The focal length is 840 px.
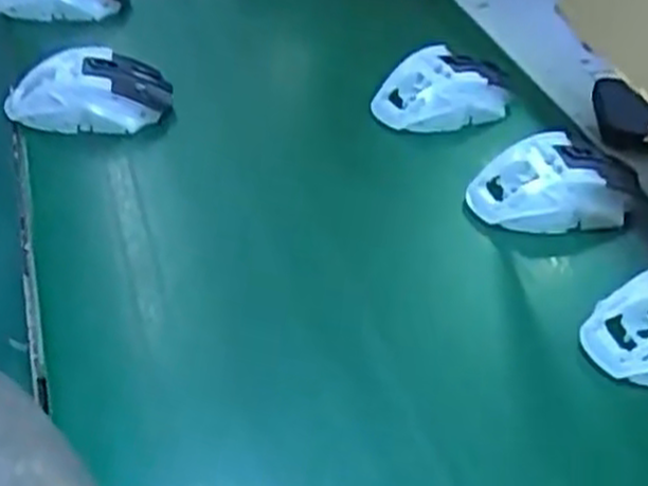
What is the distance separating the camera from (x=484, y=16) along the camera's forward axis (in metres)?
0.794

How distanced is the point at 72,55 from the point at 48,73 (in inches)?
0.83

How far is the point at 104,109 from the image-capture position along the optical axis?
57.0 centimetres

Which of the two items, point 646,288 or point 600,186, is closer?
point 646,288

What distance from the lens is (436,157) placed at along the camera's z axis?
0.603 metres

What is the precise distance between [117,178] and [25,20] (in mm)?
196

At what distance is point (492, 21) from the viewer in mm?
801

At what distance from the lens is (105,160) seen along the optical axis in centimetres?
58.6

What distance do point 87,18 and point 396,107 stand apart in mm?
269

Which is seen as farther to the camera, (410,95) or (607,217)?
(410,95)

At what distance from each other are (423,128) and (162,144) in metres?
0.186

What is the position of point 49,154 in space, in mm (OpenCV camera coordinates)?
(-194, -63, 588)

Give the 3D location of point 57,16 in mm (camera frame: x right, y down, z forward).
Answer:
(-218, -186, 680)

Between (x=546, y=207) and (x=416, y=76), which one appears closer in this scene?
(x=546, y=207)

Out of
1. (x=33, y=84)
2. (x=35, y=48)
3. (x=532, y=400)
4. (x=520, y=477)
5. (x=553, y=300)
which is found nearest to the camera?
(x=520, y=477)

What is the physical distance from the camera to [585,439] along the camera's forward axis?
421mm

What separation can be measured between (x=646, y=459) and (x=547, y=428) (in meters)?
0.047

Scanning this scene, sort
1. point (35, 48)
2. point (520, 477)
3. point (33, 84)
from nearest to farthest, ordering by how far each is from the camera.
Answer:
point (520, 477)
point (33, 84)
point (35, 48)

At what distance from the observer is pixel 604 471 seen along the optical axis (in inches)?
15.90

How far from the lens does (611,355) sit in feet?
1.495

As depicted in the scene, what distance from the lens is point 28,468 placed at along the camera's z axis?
259mm

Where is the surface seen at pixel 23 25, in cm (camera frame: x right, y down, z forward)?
(-24.7, -17.9, 68.4)

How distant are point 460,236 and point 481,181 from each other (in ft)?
0.127
